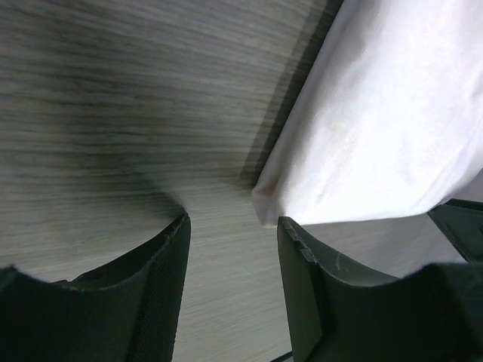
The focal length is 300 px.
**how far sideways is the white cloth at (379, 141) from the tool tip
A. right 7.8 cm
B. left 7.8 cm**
A. right 7.8 cm

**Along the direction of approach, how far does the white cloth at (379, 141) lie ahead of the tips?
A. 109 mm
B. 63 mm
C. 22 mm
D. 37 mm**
D. 37 mm

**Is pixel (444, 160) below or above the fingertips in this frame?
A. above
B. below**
A. above

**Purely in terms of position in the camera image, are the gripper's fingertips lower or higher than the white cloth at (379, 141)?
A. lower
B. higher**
A. lower

